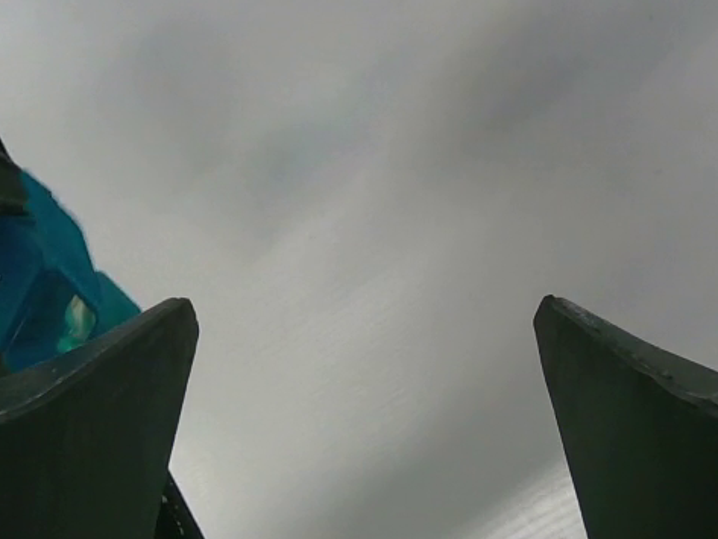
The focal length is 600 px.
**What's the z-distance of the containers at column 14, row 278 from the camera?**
roughly 19.2 centimetres

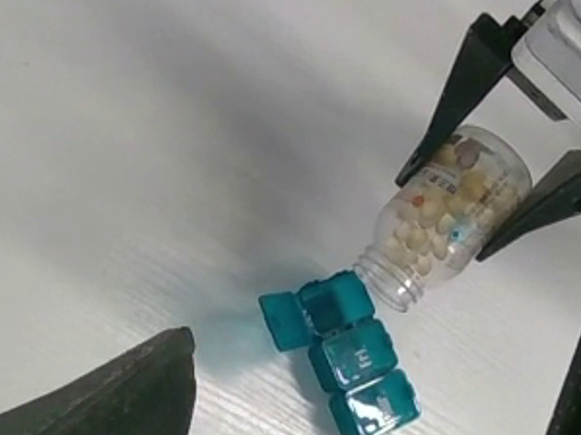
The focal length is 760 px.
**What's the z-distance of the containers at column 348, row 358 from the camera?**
roughly 39.1 centimetres

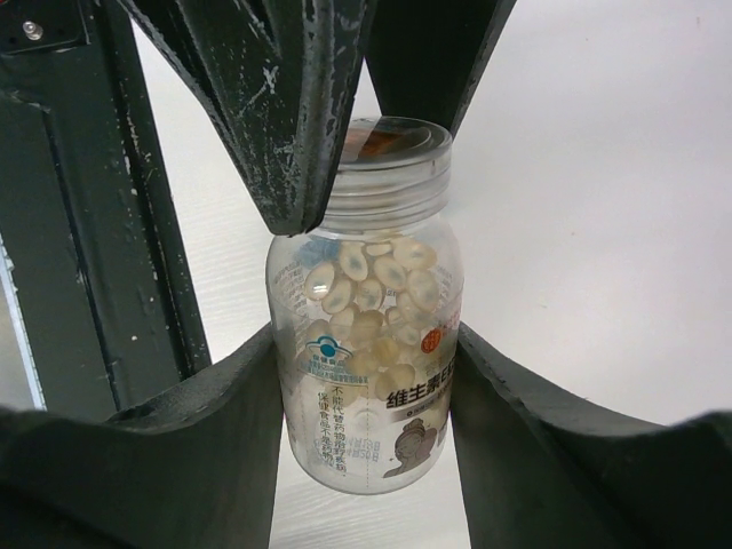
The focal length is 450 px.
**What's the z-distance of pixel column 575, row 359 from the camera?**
roughly 42.9 centimetres

